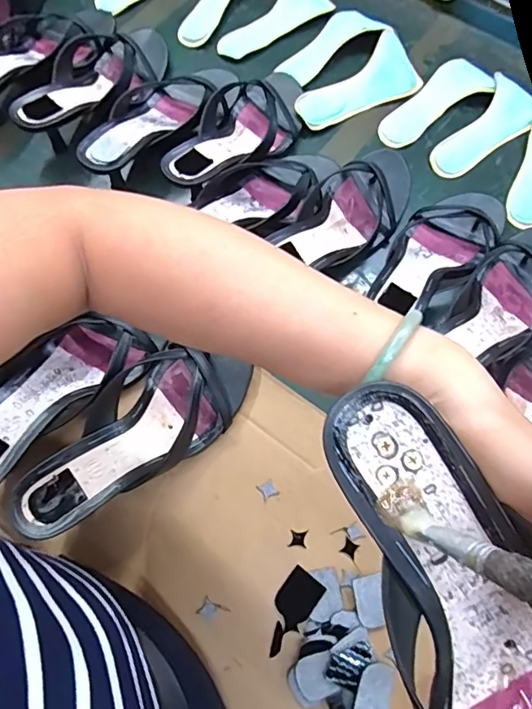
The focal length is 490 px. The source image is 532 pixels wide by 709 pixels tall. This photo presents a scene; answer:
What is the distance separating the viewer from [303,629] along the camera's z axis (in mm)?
393

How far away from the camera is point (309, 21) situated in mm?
689

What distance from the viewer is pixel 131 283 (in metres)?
0.249

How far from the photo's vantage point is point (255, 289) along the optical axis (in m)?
0.247

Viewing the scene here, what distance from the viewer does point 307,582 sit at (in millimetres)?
407

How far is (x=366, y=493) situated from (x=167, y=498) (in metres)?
0.251

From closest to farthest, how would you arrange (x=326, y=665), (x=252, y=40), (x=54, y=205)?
(x=54, y=205)
(x=326, y=665)
(x=252, y=40)

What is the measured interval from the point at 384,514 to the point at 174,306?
14.1 cm

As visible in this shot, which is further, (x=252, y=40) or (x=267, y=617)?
(x=252, y=40)

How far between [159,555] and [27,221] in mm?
294

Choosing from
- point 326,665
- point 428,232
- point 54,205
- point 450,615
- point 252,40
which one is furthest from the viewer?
point 252,40

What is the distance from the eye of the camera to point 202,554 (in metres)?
0.415

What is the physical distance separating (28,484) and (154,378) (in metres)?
0.136

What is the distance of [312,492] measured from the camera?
43.0 cm

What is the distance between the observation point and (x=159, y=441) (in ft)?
1.394

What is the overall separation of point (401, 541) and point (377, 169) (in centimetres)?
43.0

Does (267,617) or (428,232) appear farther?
(428,232)

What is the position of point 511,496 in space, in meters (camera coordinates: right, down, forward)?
(0.106, 0.061, 0.212)

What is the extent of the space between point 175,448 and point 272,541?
0.381 feet

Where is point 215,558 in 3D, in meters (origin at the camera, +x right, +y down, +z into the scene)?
(-0.043, 0.172, 0.414)

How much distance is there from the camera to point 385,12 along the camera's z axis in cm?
70.5

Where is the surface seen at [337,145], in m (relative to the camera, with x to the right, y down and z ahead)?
(0.089, -0.262, 0.613)
